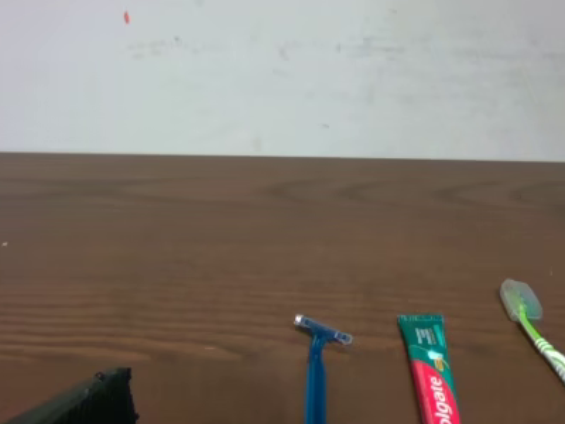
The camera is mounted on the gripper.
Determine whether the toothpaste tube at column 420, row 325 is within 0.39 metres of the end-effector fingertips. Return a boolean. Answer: true
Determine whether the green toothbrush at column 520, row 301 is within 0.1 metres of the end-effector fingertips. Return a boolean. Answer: false
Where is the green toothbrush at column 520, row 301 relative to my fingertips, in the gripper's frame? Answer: 0.143 metres to the right, 0.143 metres down, 0.232 metres forward
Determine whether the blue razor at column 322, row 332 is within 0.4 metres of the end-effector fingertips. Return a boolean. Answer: true
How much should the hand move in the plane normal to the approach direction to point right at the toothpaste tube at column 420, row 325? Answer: 0.058 metres to the right, 0.145 metres down
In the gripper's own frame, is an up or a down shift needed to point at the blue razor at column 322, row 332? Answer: down
